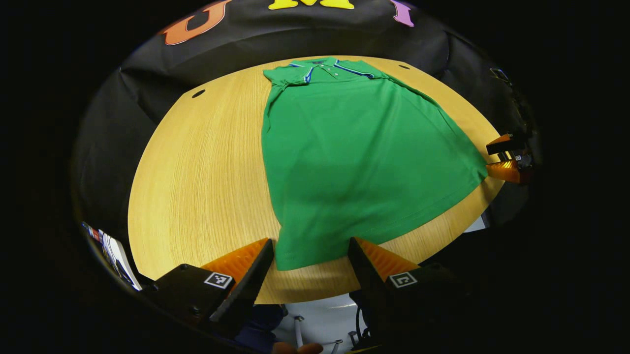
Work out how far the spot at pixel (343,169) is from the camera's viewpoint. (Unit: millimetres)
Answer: 163 millimetres
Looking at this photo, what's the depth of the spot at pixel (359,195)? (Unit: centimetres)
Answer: 14.9 centimetres
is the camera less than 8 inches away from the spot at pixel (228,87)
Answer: no
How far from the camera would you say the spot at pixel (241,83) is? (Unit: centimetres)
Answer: 32.3 centimetres
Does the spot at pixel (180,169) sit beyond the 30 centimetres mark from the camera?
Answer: no
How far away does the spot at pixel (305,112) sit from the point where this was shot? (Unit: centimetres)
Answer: 21.7 centimetres
